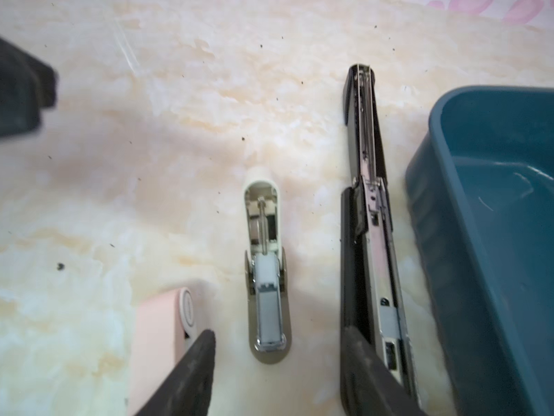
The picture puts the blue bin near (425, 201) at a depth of 17 centimeters.
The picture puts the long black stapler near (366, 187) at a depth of 17 centimeters.
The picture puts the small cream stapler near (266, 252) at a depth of 15 centimeters.
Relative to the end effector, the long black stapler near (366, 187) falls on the right.
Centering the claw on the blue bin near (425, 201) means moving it 11 centimeters right and 2 centimeters up.
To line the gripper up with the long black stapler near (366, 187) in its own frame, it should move 7 centimeters right and 2 centimeters up.
